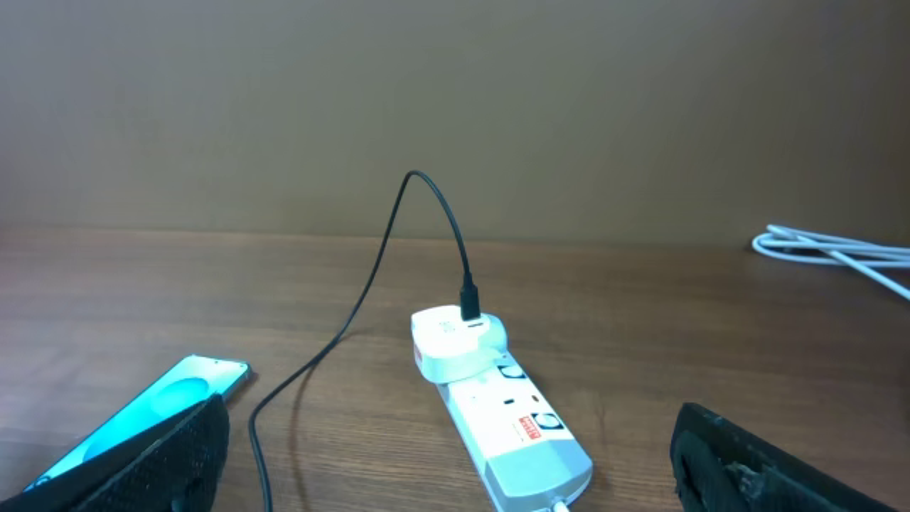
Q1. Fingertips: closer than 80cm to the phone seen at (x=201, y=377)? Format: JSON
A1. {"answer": true}

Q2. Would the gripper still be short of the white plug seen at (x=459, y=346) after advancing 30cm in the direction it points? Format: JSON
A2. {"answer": false}

